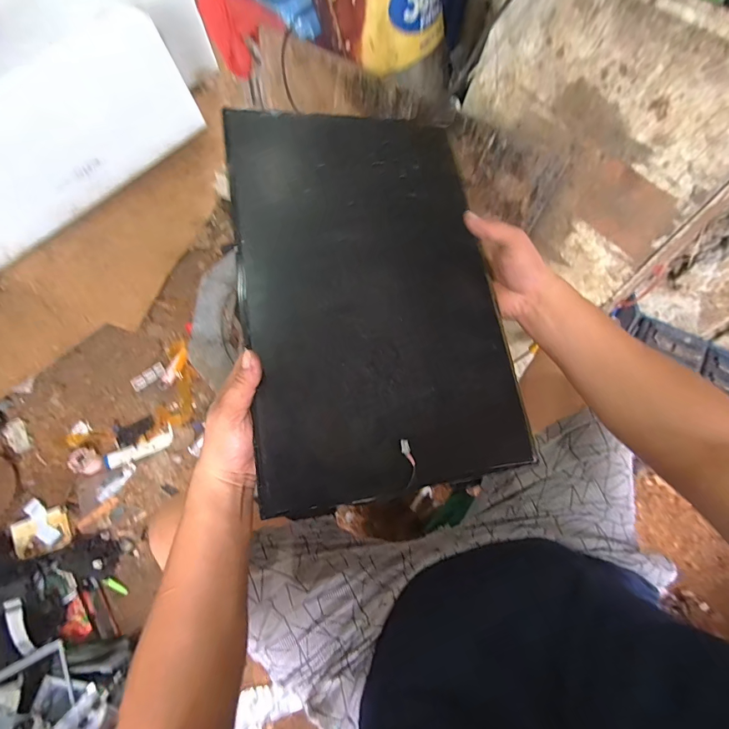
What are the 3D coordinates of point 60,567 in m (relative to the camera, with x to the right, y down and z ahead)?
(-0.698, 0.466, 0.873)

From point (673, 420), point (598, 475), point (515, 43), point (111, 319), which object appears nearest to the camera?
point (673, 420)

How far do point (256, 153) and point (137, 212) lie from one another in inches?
42.07

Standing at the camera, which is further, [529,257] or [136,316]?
[136,316]

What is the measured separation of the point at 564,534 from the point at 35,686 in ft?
3.32

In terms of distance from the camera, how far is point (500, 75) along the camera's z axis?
27.52 inches

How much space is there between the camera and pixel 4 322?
3.497 ft

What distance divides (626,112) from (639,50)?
0.07 meters

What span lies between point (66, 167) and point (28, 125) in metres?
0.12

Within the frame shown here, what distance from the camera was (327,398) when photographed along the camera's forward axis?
35.2cm

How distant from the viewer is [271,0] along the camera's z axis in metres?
0.78

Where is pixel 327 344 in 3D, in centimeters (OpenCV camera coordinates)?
(-3.6, -1.9, 36.5)

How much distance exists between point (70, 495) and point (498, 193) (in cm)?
118.8

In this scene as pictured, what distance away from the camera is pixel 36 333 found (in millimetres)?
1053

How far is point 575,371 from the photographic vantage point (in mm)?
389

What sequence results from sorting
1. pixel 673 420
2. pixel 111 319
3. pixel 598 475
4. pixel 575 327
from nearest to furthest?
pixel 673 420
pixel 575 327
pixel 598 475
pixel 111 319

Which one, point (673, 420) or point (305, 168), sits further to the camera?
point (305, 168)

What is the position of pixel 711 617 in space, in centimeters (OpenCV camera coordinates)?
(73.0, 53.3, 80.0)

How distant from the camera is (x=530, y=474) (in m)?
0.50

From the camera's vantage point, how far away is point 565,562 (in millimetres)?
368

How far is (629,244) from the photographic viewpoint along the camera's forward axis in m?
0.63

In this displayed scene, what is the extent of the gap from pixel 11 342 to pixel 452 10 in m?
1.54
